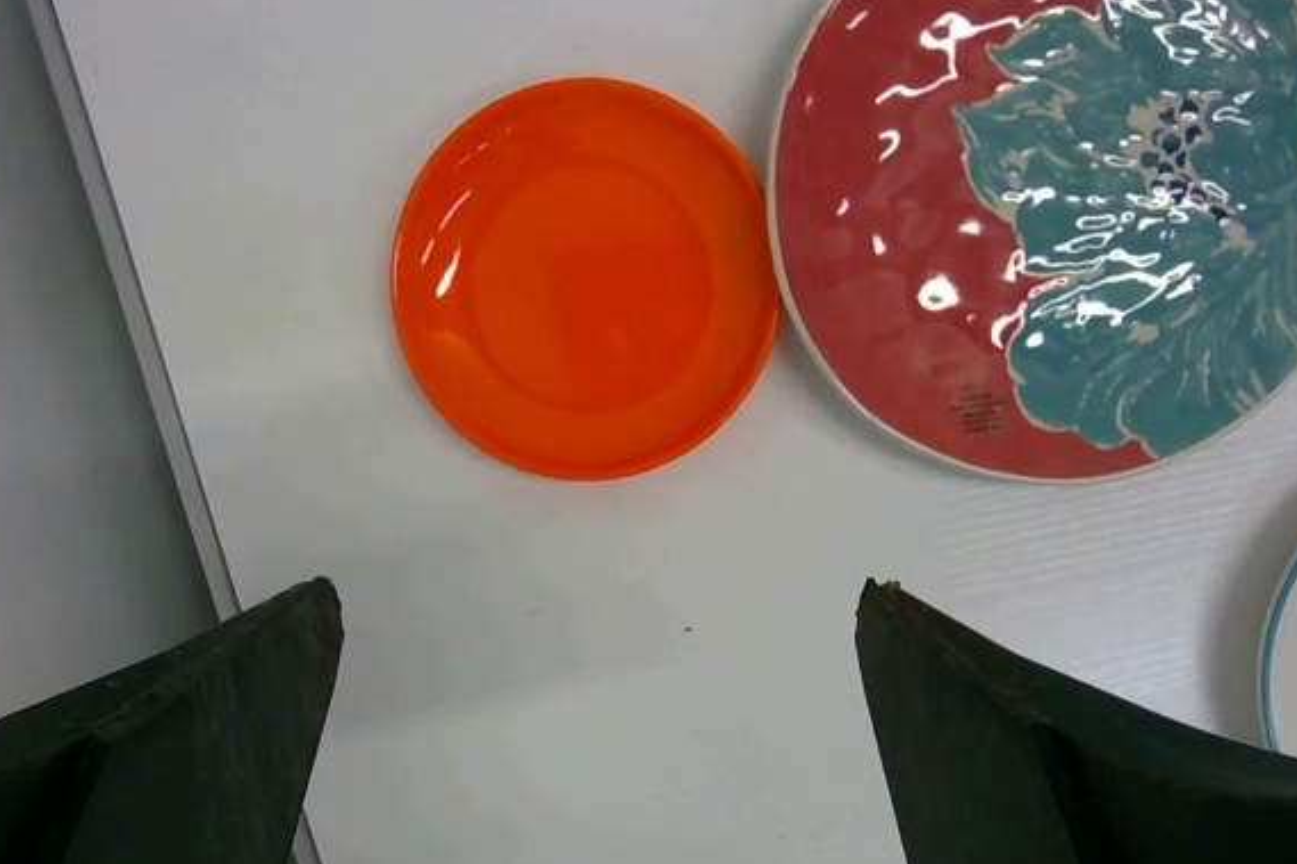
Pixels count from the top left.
Operator: To pick up the small orange plate, how wide is it across?
Robot: approximately 0.148 m
